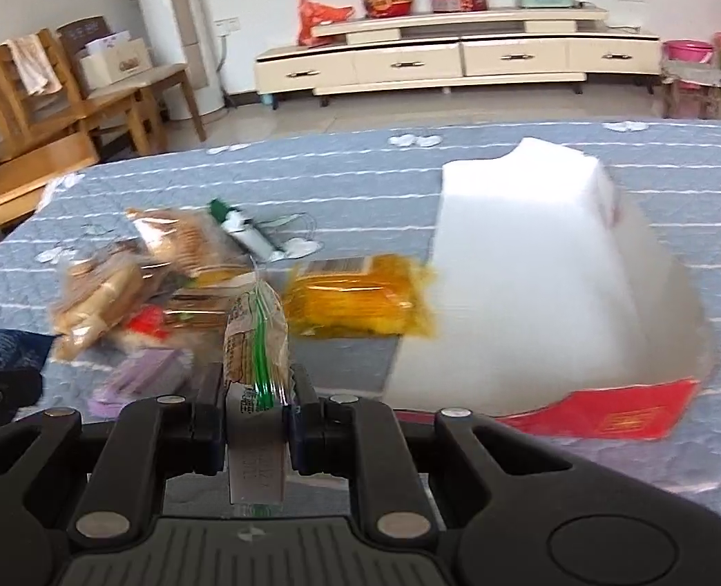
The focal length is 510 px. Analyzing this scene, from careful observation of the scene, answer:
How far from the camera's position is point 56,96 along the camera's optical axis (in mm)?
1879

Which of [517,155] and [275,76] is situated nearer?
[517,155]

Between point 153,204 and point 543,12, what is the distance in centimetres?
208.1

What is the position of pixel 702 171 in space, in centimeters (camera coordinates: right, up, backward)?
(35.6, 11.2, -42.9)

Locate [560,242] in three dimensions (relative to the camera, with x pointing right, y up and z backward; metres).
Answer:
(0.150, 0.034, -0.361)

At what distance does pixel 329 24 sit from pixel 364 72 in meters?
0.298

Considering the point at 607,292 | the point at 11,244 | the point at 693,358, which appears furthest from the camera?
the point at 11,244

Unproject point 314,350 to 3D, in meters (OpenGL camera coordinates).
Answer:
(-0.027, -0.034, -0.304)

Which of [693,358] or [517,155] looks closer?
[693,358]

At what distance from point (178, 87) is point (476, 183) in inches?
92.15

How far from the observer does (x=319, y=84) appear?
2359 mm

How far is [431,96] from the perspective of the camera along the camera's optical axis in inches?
93.42

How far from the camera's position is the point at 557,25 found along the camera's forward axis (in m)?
1.963

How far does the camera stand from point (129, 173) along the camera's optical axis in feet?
2.085

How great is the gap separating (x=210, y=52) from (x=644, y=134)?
260.7 centimetres

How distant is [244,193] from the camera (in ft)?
1.663

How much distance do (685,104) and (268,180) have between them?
1821 mm

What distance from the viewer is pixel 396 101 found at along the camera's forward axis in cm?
239.4

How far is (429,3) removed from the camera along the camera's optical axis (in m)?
2.187

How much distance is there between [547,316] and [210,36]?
280.4 centimetres

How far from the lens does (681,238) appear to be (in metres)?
0.343

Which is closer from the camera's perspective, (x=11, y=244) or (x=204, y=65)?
(x=11, y=244)

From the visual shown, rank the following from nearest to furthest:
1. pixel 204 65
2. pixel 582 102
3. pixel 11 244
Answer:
pixel 11 244 < pixel 582 102 < pixel 204 65
